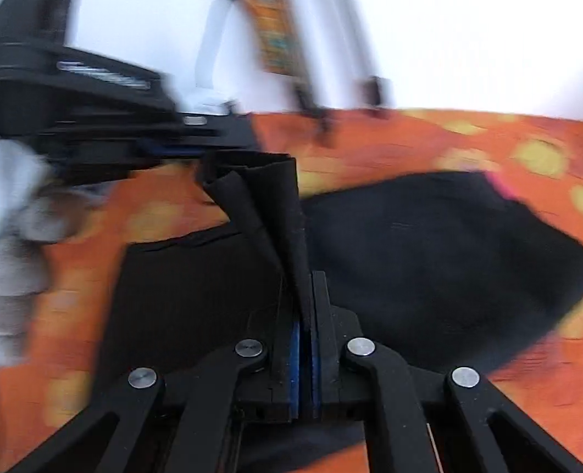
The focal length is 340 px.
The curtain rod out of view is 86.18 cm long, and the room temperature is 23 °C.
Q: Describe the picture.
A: A gripper is pinching a dark piece of cloth that lies on an orange patterned fabric.
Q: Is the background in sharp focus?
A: No, the background is blurry.
Q: Verify: the surface at (332, 218) has smaller depth from the camera than the black pants at (432, 243). Return a boolean.
A: False
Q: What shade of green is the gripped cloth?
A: Black
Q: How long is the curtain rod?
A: The curtain rod is 86.18 cm long.
Q: Estimate the real-world distance between the surface at (425, 275) and the black pants at (432, 243). Tell me briefly.
A: About 0.031 m apart.
